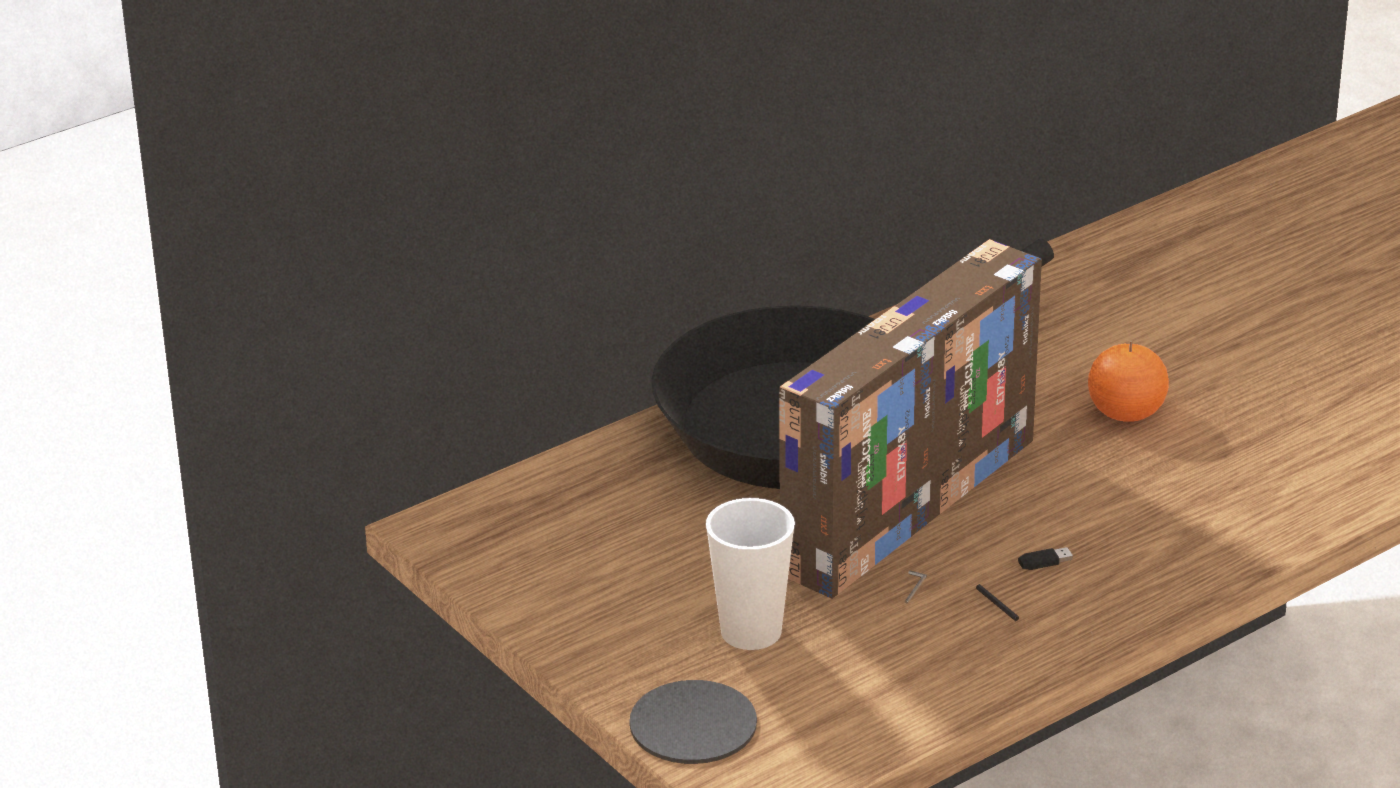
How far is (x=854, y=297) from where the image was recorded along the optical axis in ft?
10.800

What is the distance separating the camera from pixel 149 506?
4273 mm

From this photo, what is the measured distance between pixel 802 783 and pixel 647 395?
89.3 cm

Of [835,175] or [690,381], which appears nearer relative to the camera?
[690,381]

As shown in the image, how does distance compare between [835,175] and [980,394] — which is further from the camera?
[835,175]

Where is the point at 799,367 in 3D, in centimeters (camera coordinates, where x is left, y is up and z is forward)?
(-8.6, 2.3, 279.4)

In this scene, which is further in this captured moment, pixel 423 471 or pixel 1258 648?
pixel 1258 648

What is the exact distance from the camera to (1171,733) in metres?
3.842

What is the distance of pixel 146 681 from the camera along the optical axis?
395.8cm

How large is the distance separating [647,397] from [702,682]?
0.777m

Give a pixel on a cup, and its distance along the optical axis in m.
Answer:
(750, 569), 2.415 m

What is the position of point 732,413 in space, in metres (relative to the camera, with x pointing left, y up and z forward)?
(-0.028, -0.017, 2.735)

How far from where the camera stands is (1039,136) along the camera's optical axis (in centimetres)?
335.7

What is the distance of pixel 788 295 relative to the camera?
3.231 metres

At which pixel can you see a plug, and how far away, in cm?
[1044,558], 254.7 cm

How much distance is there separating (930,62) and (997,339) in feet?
2.240

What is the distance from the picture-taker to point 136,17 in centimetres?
262.0

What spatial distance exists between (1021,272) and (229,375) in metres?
0.722

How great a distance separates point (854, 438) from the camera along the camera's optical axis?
2.461 meters
